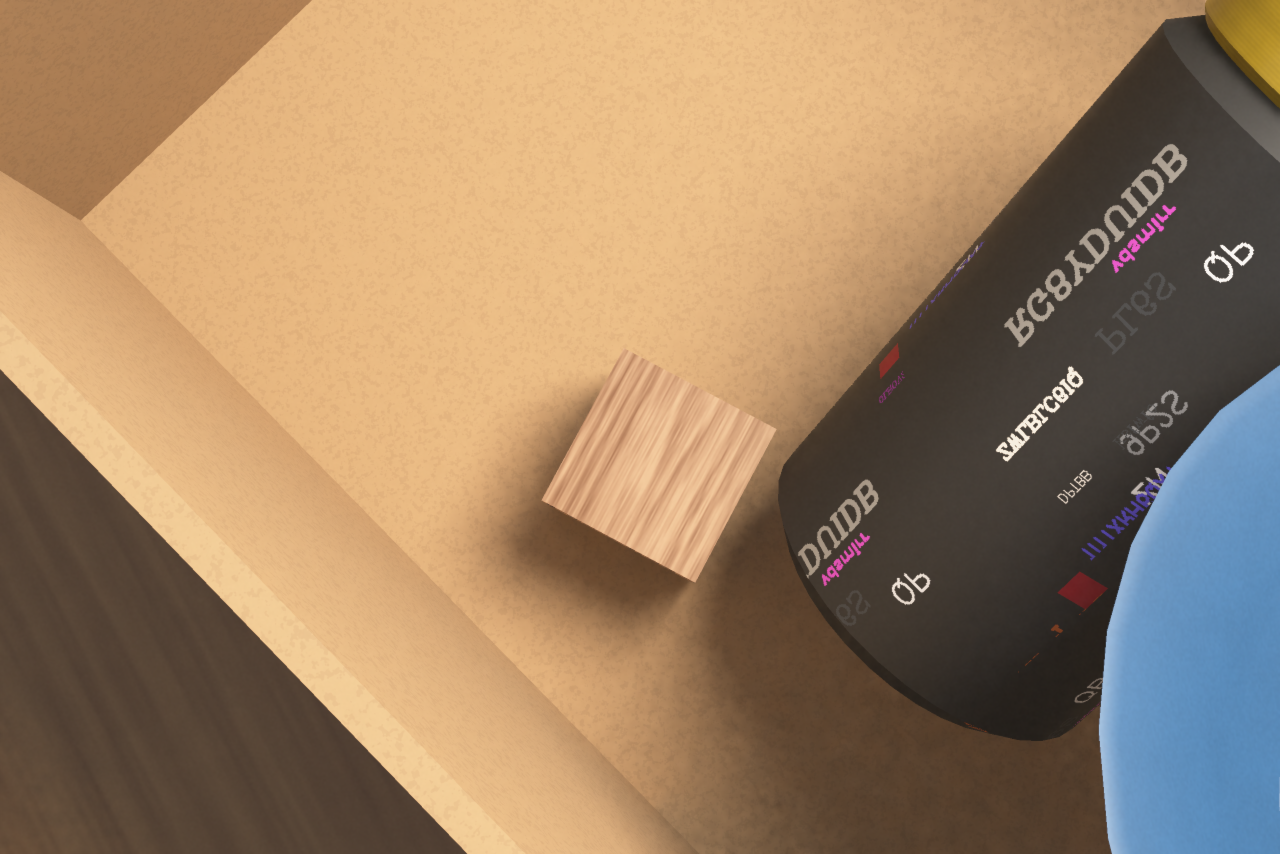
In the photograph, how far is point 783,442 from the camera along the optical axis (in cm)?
38.7

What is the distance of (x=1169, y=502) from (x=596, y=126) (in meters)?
0.198

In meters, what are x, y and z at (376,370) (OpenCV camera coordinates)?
(-0.063, -0.014, 0.389)

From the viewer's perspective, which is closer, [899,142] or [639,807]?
[639,807]

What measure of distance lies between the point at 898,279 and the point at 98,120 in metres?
0.187

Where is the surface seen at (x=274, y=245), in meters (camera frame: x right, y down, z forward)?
(-0.088, -0.044, 0.392)

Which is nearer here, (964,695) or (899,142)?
(964,695)

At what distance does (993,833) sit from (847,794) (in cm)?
3.5

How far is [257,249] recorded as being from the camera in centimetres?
39.2

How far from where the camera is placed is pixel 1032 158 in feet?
1.290

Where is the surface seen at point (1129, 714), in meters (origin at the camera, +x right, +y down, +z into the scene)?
(0.067, 0.040, 0.224)

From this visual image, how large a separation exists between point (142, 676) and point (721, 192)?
18.0 centimetres

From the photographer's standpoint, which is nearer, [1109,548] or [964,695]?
[1109,548]

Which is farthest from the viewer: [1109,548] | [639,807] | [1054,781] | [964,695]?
[1054,781]

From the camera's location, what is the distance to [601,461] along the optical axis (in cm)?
35.0

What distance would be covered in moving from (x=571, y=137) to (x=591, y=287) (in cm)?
3.7

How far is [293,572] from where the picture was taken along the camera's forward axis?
24.3 centimetres

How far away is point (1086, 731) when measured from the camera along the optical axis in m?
0.381

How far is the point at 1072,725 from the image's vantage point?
331 millimetres

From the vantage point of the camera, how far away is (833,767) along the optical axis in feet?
1.248

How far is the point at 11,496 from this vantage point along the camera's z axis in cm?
39.0

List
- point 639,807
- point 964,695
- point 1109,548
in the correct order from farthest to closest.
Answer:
point 639,807 → point 964,695 → point 1109,548

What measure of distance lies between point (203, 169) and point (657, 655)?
0.526 ft
